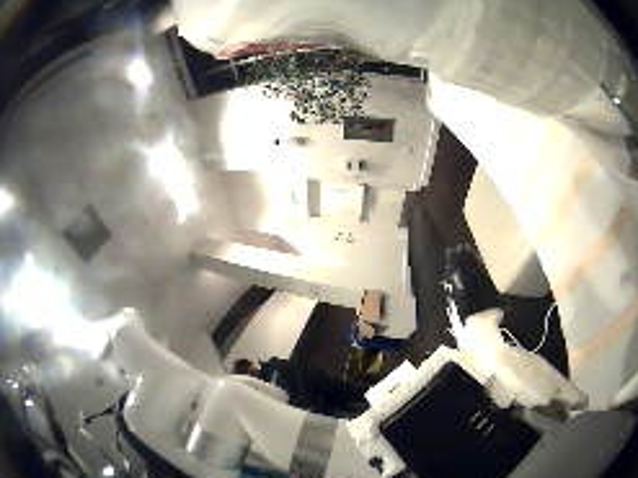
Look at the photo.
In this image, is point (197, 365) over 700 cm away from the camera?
no
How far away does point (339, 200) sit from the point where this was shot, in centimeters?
372.0 cm
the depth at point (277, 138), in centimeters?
301.5 cm
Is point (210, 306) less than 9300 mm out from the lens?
yes
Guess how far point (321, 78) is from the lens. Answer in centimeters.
151.7 cm
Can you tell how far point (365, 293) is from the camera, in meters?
2.637 m
